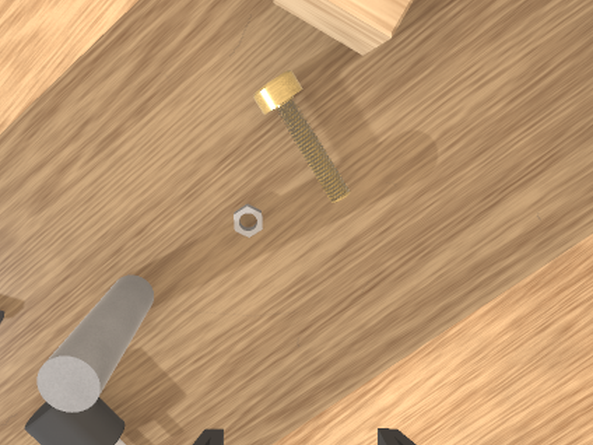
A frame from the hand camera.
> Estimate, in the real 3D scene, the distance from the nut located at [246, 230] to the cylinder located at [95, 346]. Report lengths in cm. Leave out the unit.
8.4
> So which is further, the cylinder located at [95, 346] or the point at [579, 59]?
point at [579, 59]
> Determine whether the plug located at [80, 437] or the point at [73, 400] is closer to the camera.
point at [73, 400]
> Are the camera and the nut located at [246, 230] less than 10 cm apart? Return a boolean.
False
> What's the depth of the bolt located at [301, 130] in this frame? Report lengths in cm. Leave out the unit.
18.6
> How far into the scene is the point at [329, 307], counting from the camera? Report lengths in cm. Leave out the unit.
21.9
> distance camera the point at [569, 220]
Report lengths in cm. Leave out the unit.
21.9
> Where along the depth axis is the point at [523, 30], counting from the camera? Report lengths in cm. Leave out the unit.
19.8
